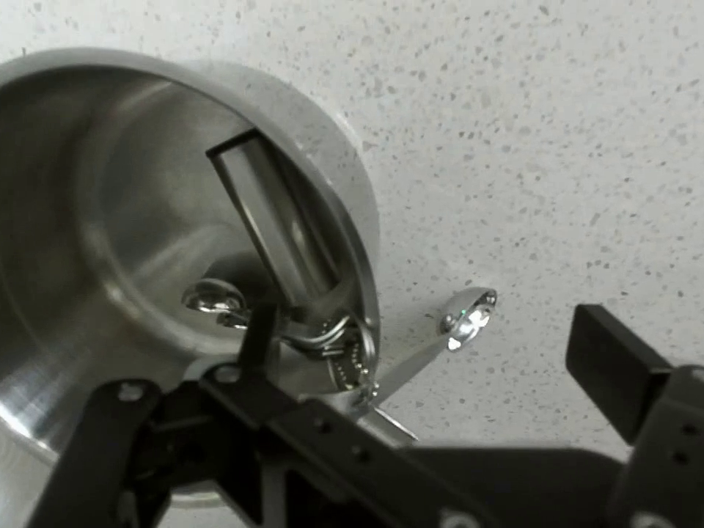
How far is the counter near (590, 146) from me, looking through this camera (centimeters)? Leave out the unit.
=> 24.2
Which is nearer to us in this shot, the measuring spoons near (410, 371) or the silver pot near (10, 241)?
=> silver pot
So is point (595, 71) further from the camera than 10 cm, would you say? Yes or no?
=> yes
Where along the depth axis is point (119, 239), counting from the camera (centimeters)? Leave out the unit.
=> 27.4
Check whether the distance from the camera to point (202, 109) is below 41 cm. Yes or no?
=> yes
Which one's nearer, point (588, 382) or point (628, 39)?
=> point (588, 382)
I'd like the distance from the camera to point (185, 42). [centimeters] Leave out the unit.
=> 24.4
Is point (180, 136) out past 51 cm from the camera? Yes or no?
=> no
